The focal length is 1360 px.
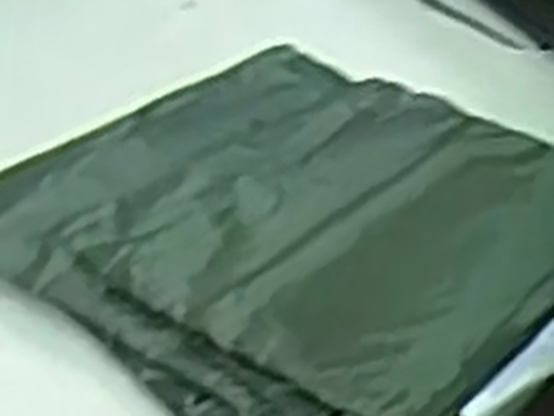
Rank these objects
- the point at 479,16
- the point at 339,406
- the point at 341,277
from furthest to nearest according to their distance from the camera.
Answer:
the point at 479,16 > the point at 341,277 > the point at 339,406

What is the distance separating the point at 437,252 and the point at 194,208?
0.530 ft

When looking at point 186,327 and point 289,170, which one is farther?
point 289,170

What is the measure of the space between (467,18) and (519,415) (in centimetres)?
59.4

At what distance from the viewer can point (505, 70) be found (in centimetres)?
102.3

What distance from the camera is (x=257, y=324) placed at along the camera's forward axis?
74.3 centimetres

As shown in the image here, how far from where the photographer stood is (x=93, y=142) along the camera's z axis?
2.958 feet

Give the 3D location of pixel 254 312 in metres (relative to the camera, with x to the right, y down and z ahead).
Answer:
(-0.012, 0.057, 0.753)

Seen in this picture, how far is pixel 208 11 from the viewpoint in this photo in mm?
1112

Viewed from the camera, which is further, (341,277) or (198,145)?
(198,145)

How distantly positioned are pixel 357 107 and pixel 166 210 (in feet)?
0.489

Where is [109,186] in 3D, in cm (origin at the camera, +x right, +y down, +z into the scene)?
(-10.4, -1.3, 86.1)

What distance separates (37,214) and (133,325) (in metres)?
0.115

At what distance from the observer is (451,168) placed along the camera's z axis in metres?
0.857

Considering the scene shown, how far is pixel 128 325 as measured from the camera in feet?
2.457

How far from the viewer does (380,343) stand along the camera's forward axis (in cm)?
71.5

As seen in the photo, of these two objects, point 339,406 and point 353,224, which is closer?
point 339,406

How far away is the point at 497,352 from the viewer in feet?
2.372

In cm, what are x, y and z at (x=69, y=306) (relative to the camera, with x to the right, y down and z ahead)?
(-11.4, 5.4, 76.3)

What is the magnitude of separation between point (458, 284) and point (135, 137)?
25.7 cm

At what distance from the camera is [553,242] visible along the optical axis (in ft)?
2.595

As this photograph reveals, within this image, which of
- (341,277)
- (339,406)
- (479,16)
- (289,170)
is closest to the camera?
(339,406)

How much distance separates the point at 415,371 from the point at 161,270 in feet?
0.564
